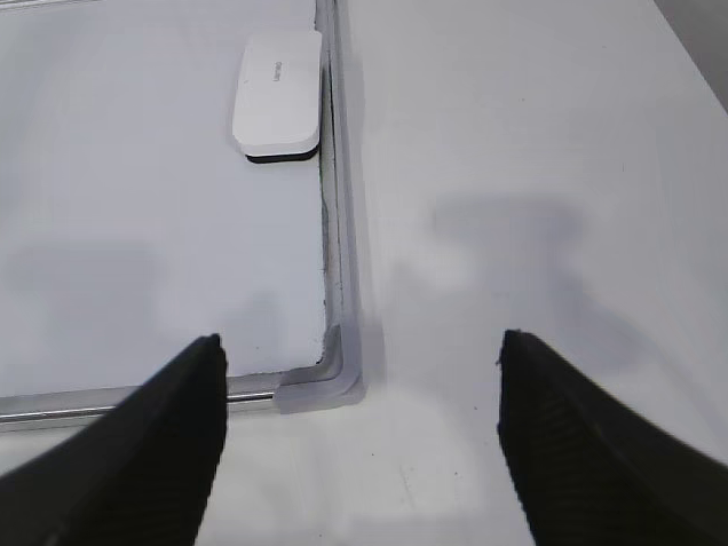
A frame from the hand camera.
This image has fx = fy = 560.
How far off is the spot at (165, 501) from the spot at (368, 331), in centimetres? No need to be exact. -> about 25 centimetres
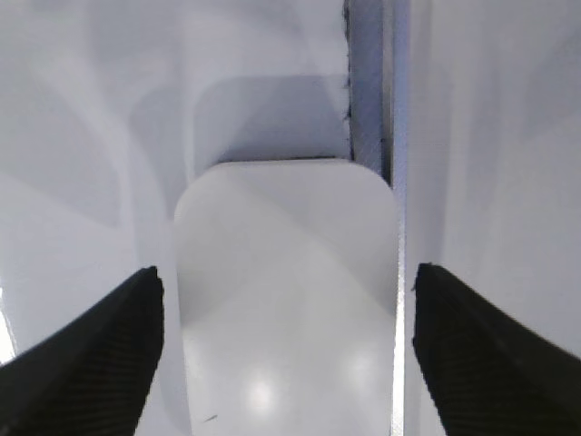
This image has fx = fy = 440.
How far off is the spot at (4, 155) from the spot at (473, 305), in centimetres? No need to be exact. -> about 14 centimetres
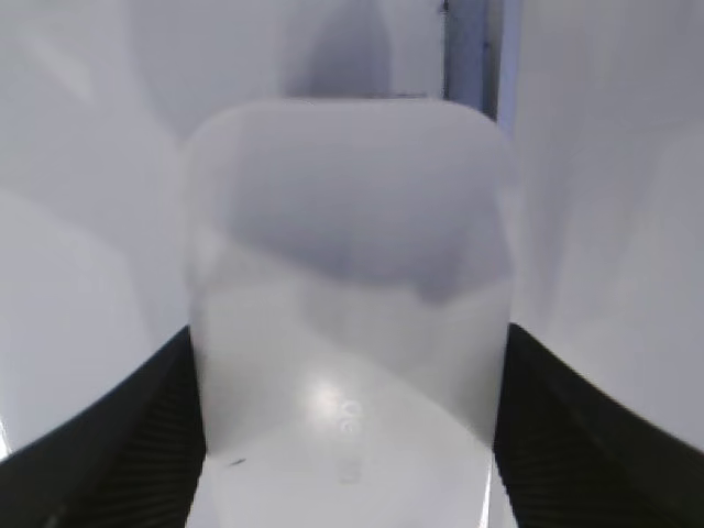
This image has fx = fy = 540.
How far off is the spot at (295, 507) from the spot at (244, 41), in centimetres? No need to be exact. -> about 11 centimetres
